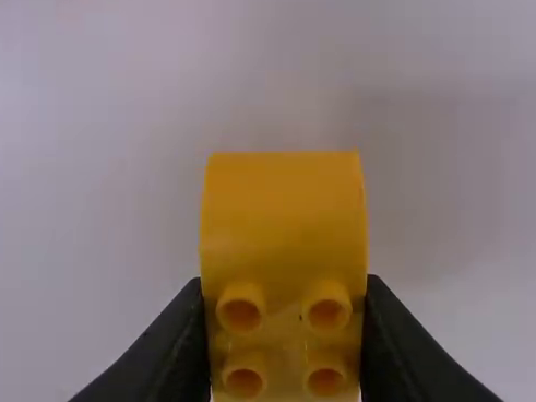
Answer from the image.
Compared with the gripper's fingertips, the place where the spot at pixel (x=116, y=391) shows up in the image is lower.
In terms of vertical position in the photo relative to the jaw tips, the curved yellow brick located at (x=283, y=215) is further up.
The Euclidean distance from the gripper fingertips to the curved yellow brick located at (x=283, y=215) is 2.7 cm.
